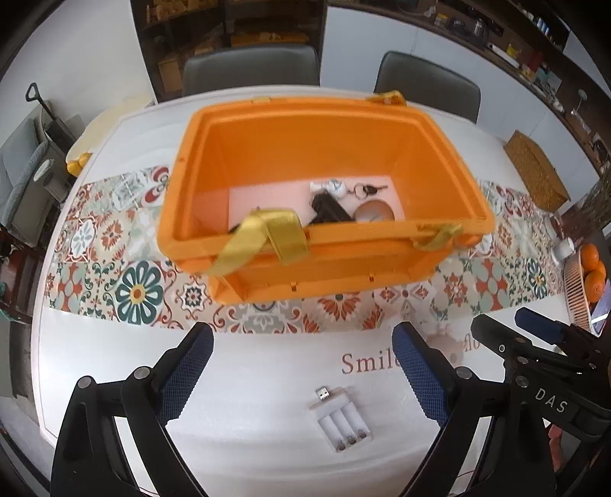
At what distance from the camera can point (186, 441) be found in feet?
0.645

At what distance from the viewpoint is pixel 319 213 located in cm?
29.5

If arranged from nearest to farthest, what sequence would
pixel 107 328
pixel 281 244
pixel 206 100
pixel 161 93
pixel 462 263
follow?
pixel 281 244 → pixel 107 328 → pixel 462 263 → pixel 206 100 → pixel 161 93

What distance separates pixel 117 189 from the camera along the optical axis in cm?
34.1

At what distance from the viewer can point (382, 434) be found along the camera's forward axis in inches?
8.49

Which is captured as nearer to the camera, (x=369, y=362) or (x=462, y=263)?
(x=369, y=362)

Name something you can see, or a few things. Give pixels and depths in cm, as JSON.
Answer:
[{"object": "white tablecloth", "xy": [267, 440], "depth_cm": 20.9}, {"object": "orange bin", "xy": [325, 153], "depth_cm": 29.1}, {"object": "white battery holder", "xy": [340, 424], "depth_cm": 21.6}]

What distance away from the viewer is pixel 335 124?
9.76 inches

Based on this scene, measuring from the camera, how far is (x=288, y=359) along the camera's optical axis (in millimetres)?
252

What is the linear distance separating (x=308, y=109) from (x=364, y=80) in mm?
910

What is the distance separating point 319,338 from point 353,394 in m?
0.081

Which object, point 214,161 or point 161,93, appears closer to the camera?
point 214,161

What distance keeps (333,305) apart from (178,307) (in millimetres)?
197

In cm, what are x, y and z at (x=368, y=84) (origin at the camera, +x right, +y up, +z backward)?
(30.3, 80.9, -82.9)

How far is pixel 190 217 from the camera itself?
17.0cm

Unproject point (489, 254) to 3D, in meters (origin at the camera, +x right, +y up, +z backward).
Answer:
(0.335, 0.011, -0.324)

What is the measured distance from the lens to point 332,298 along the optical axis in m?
0.283

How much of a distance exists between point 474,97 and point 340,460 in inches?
37.87
